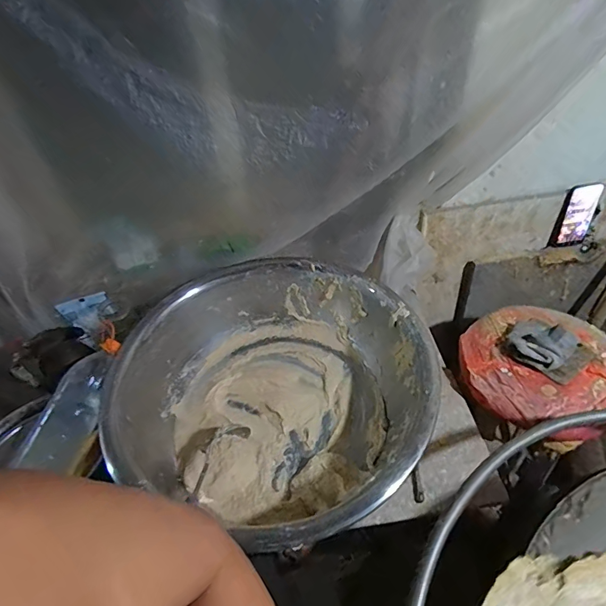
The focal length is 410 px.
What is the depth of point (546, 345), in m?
0.82
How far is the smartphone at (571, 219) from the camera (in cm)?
99.3
